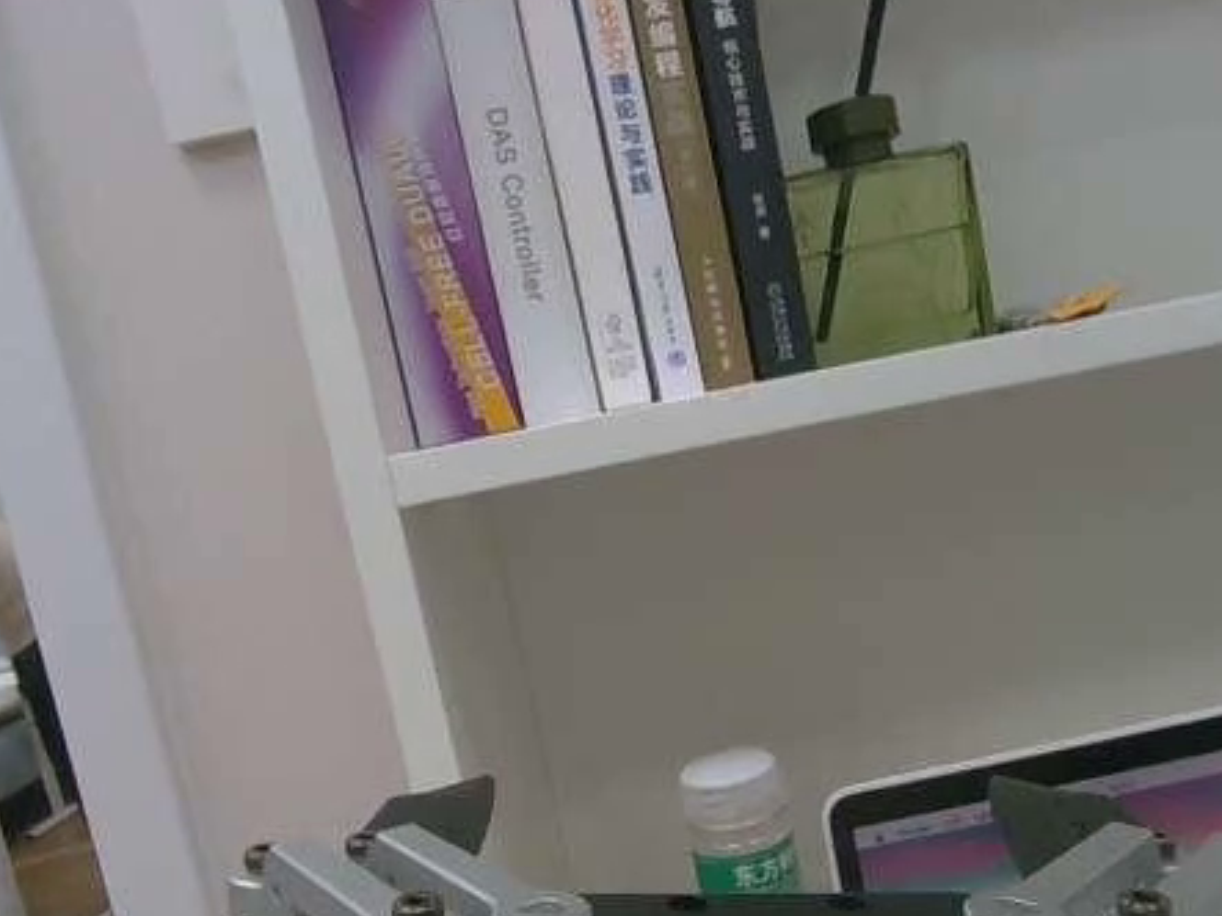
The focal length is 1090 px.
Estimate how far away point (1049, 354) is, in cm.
38.1
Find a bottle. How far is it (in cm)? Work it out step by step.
Pixel: (735, 798)
Edges: (693, 833), (788, 815)
Span in the image = sqrt((788 - 693)^2 + (833 - 815)^2) = 97 px
Physical span: about 3.7 cm
Depth = focal length * physical span / span in the image = 1090 * 3.7 / 97 = 41.6 cm
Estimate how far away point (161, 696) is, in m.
0.615
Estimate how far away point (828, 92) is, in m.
0.597
